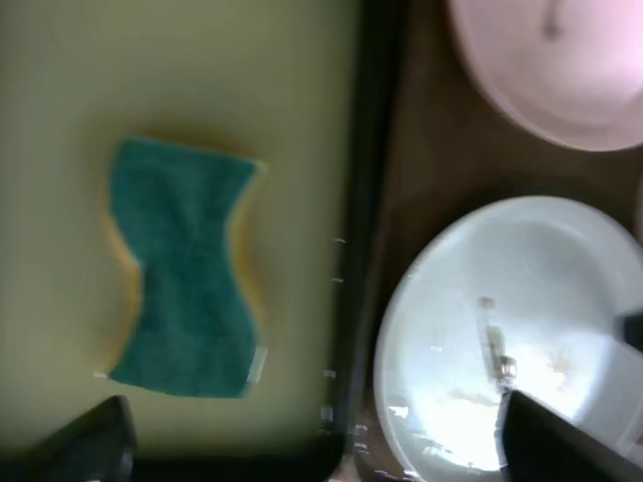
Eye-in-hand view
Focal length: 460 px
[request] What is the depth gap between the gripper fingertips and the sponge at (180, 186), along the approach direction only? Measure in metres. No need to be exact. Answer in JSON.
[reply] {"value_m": 0.13}
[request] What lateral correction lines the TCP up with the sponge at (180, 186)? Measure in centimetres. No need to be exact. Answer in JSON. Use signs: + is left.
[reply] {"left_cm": 6}
